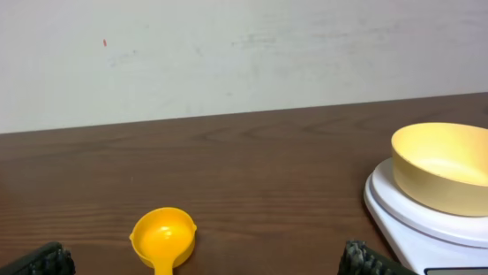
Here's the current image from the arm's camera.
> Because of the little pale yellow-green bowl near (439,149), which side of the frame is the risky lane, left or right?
right
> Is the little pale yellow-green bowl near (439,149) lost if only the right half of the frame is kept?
no
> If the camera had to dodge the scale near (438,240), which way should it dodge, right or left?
left
